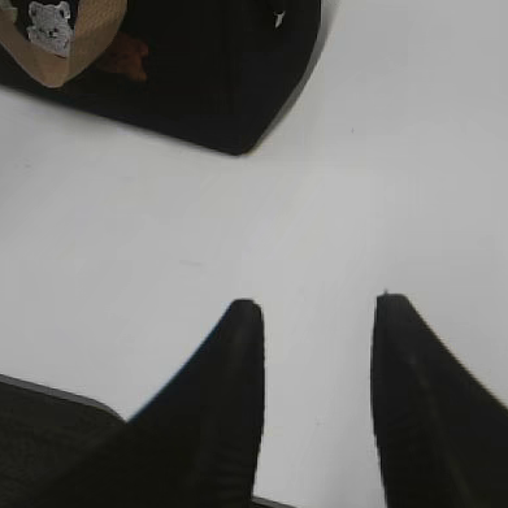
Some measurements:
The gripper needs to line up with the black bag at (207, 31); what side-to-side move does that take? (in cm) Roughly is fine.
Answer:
It's 6 centimeters left.
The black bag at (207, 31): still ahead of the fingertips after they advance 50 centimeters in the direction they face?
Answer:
No.
